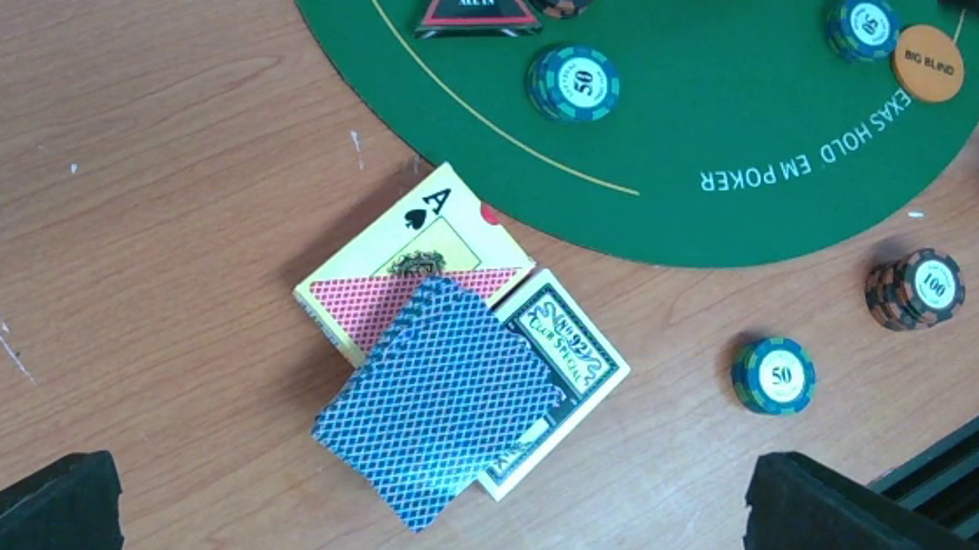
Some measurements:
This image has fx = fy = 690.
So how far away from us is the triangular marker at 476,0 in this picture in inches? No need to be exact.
About 14 in
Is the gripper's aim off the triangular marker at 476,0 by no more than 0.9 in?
No
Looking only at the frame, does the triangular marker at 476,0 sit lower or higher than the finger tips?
Higher
